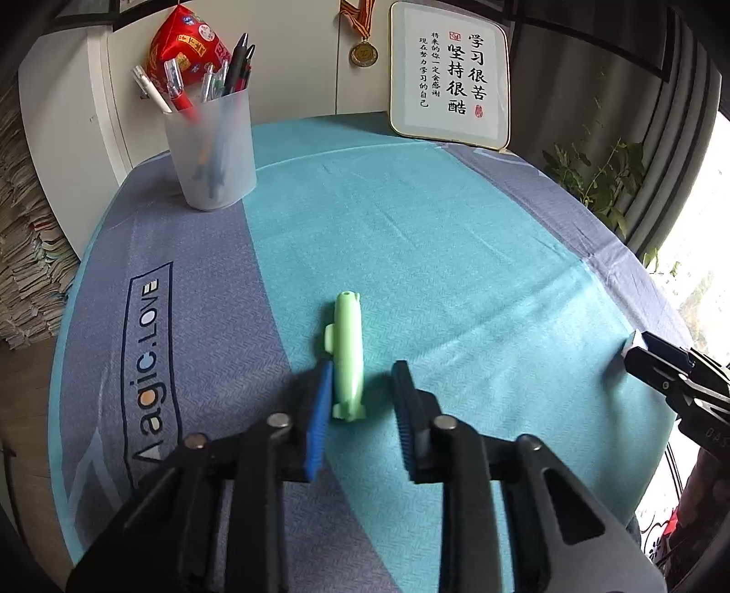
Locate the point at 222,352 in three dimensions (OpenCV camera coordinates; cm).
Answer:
(-7.3, 2.8, 12.6)

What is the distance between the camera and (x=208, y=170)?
0.587 feet

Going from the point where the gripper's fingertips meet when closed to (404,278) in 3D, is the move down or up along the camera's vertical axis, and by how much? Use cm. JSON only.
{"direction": "up", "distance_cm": 4.7}

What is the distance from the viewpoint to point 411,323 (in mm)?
147

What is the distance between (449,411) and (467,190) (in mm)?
216

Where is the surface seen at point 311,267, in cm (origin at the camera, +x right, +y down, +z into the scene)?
(-3.4, -1.9, 16.8)

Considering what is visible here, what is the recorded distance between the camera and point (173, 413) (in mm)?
101

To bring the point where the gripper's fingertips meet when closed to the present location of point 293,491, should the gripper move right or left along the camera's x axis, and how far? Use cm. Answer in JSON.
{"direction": "left", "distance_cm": 2.9}

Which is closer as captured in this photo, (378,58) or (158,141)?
(158,141)

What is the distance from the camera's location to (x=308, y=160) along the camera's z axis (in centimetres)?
26.4

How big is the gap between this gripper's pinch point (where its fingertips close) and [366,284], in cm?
5.3

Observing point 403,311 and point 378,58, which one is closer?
point 403,311

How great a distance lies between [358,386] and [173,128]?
0.717ft

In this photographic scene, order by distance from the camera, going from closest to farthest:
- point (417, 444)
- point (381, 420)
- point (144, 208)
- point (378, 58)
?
point (417, 444) → point (381, 420) → point (144, 208) → point (378, 58)

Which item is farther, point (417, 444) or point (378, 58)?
point (378, 58)

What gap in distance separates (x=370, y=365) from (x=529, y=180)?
1.061 feet

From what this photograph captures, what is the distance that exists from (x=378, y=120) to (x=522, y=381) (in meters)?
0.412

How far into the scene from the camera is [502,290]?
168 millimetres

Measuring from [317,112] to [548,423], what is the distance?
699 millimetres

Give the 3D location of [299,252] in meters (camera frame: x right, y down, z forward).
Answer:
(-0.043, -0.029, 0.176)

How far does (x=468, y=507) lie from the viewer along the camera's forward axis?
0.146 ft

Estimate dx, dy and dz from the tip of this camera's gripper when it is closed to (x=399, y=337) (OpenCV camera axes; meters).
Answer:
(0.017, -0.015, 0.011)

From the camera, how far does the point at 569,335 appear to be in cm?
14.8

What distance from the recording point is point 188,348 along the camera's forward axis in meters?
0.125

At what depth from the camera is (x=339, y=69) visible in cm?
47.8

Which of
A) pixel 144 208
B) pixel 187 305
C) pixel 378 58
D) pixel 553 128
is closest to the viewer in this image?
pixel 187 305

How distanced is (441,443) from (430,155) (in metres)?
0.313
